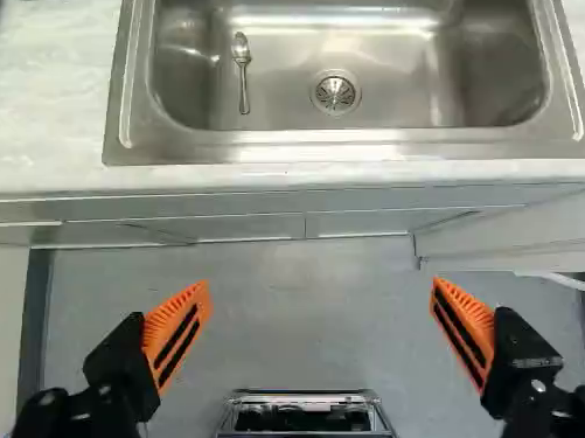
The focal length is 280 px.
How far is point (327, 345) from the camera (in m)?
1.141
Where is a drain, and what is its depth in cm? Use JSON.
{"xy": [334, 92], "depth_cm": 61.0}
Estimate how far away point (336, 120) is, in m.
0.603
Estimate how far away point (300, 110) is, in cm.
59.7
